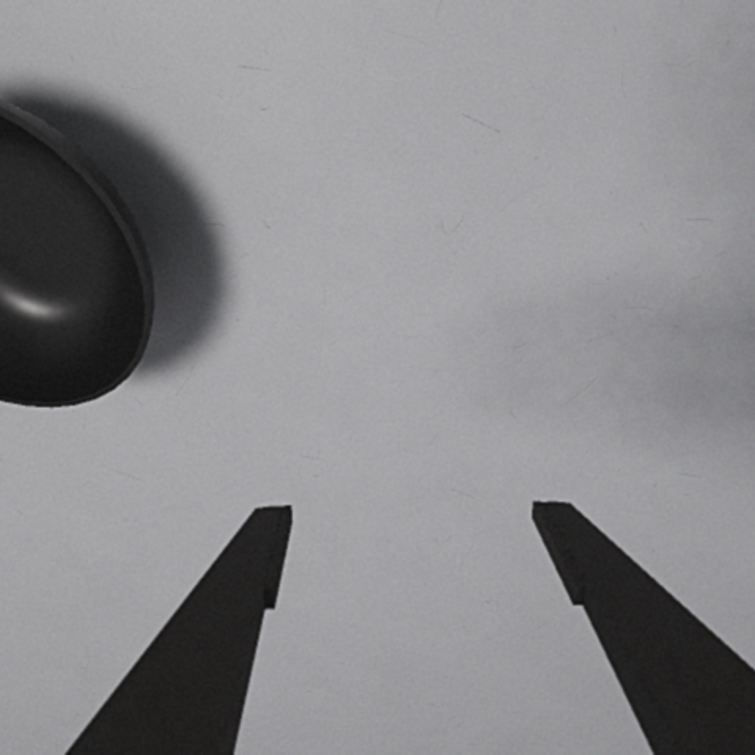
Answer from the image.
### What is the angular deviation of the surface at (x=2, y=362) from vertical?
29°

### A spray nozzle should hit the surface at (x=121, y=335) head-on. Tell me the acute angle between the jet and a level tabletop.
36°

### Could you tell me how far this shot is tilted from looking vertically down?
37°

